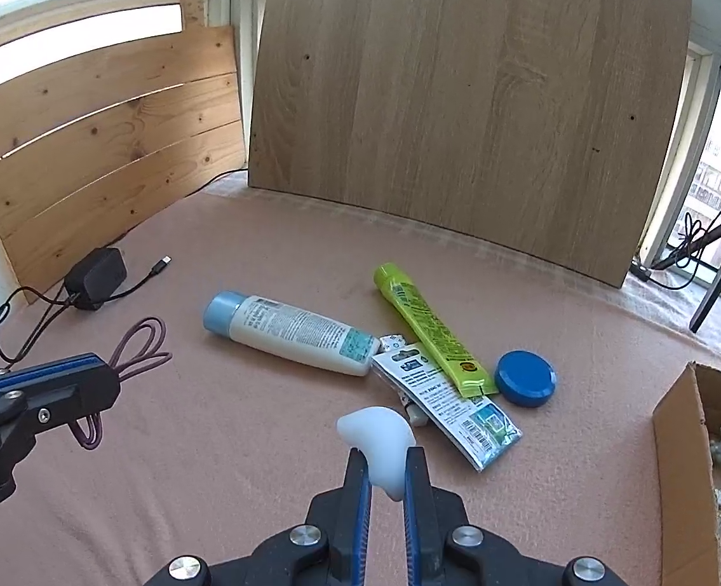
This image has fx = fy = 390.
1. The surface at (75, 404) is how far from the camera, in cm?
11.0 cm
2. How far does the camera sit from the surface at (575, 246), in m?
0.415 m
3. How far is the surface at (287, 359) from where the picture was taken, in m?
0.299 m
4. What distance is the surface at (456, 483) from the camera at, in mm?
216 mm
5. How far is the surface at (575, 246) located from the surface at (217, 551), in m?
0.461 m
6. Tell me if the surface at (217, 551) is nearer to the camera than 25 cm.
yes
